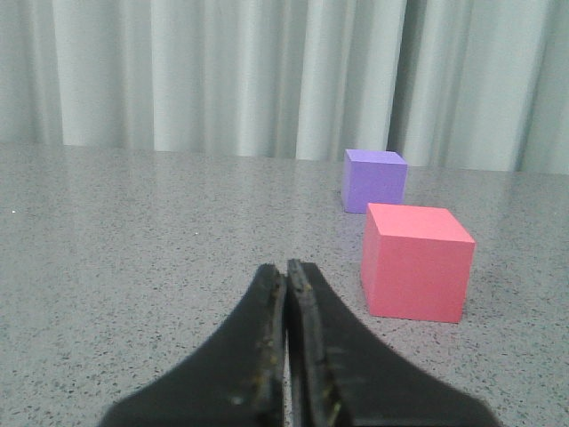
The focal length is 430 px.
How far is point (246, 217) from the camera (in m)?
0.458
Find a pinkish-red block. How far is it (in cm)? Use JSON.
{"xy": [414, 261], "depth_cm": 28.5}
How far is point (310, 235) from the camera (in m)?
0.422
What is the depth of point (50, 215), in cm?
43.3
